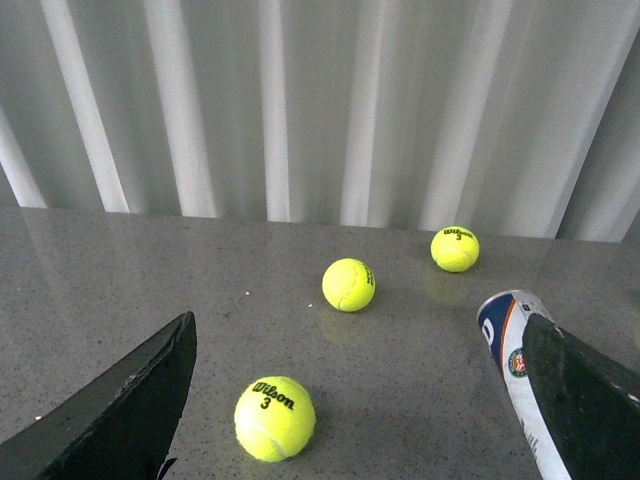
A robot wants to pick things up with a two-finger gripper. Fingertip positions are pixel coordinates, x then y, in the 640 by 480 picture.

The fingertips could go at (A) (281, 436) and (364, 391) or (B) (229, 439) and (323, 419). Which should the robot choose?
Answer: B

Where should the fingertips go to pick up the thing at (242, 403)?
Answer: [[222, 425], [327, 419]]

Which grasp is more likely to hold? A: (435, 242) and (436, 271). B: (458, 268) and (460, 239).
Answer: B

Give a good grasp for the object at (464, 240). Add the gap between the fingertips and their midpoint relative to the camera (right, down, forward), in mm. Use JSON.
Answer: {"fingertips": [[426, 249], [484, 254]], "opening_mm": 86, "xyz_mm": [205, 9, 600]}

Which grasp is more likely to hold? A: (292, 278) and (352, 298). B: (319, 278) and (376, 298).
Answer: B

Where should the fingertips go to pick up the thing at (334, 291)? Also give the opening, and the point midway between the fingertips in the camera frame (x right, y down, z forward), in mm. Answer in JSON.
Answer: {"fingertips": [[316, 280], [380, 295]], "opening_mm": 84, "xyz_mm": [36, 53, 509]}

